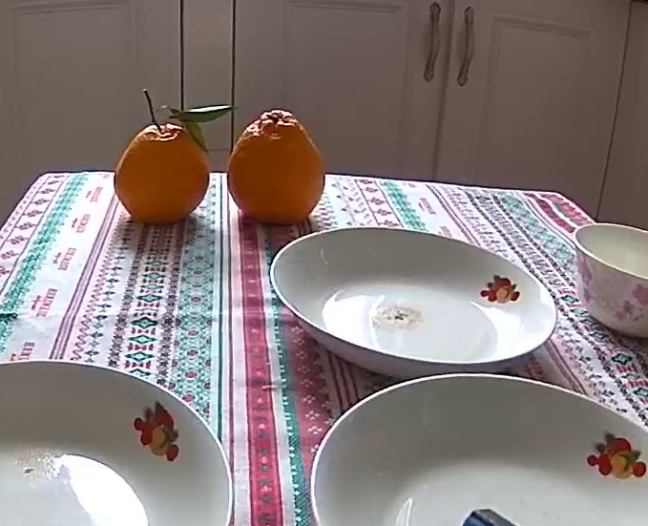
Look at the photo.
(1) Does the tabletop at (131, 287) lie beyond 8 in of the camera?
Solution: yes
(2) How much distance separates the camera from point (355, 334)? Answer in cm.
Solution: about 43.7 cm
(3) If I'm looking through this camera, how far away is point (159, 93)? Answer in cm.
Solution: about 116.9 cm
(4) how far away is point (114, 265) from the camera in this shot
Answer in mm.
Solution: about 502 mm
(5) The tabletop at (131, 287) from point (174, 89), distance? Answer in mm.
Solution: about 774 mm
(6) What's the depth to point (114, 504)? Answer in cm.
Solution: about 28.3 cm
